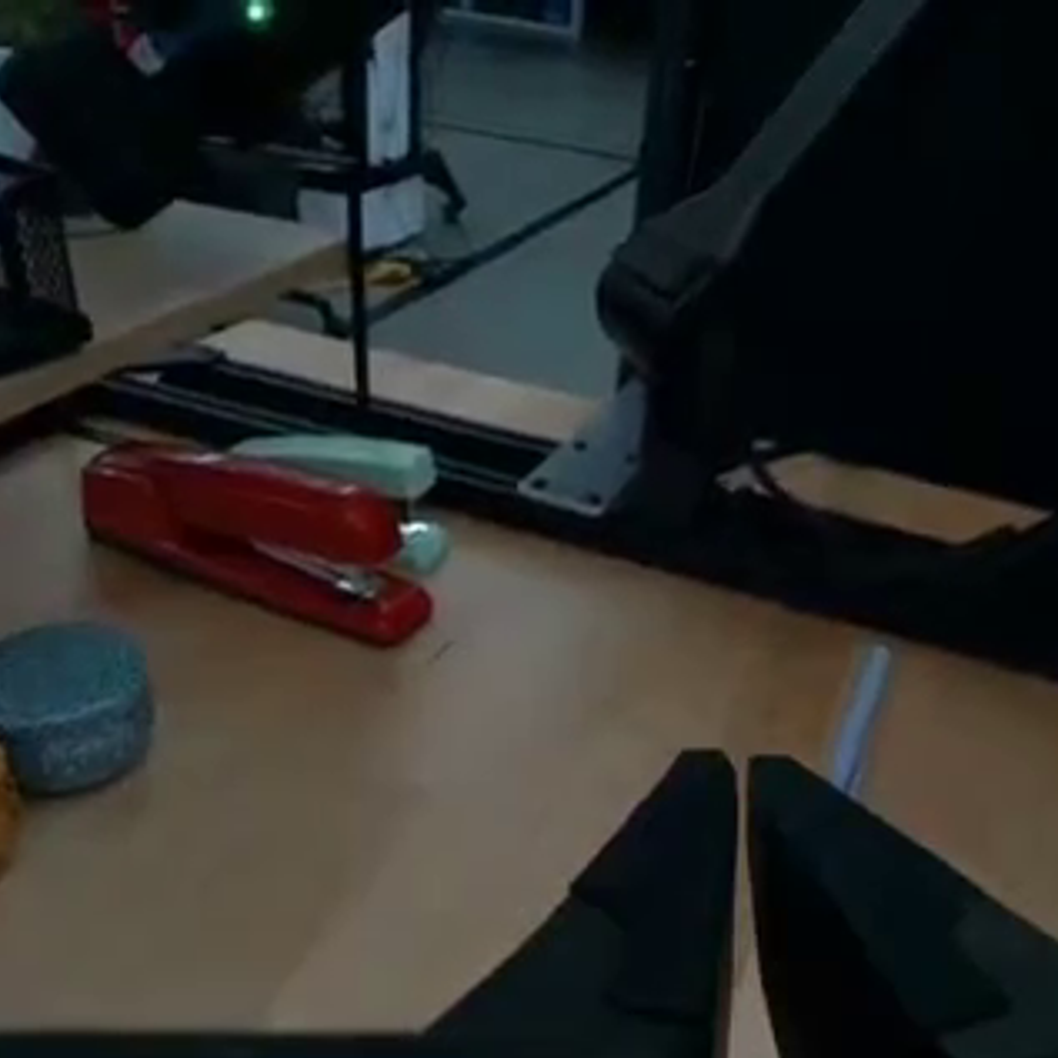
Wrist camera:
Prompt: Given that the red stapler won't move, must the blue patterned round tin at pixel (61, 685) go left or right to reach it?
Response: Right

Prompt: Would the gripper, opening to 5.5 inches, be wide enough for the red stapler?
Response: Yep

